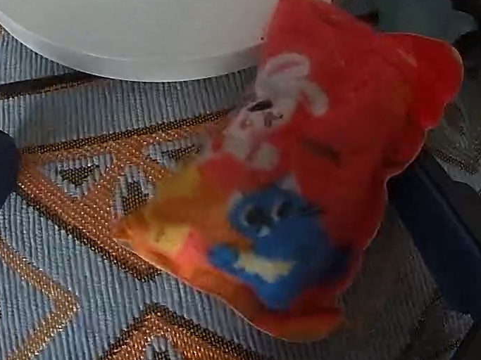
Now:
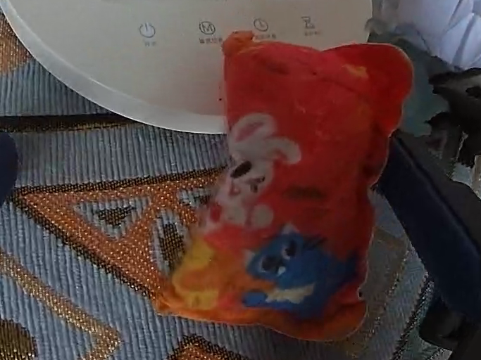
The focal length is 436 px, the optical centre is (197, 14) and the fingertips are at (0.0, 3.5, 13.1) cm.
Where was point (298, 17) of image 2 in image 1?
out of view
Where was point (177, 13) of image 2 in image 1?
out of view
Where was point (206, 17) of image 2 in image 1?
out of view
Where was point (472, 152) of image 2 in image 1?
out of view
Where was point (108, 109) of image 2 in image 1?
[72, 68]
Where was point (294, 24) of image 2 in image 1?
out of view
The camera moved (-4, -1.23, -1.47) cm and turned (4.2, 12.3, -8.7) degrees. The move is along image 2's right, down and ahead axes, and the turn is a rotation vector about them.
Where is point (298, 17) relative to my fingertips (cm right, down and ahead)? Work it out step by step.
Same point in image 1: out of view, so can't triangulate
Depth ≈ 16.1 cm
Right of the camera = (x − centre x) × depth ÷ focal length = (298 − 197) × 16.1 ÷ 436 = 3.7 cm
Down from the camera = (y − centre y) × depth ÷ focal length = (17 − 14) × 16.1 ÷ 436 = 0.1 cm
From the fingertips = (right, down, depth) − fingertips = (3.7, 0.1, 16.1) − (0.0, 3.5, 13.1) = (3.7, -3.4, 3.0) cm
Is that point where the fingertips would close? no
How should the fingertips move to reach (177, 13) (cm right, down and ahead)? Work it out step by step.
Same point in image 1: out of view, so can't triangulate
Depth ≈ 14.9 cm
Right of the camera = (x − centre x) × depth ÷ focal length = (177 − 197) × 14.9 ÷ 436 = -0.7 cm
Down from the camera = (y − centre y) × depth ÷ focal length = (13 − 14) × 14.9 ÷ 436 = 0.0 cm
From the fingertips = (right, down, depth) − fingertips = (-0.7, 0.0, 14.9) − (0.0, 3.5, 13.1) = (-0.7, -3.5, 1.8) cm
Is that point where the fingertips would close? no
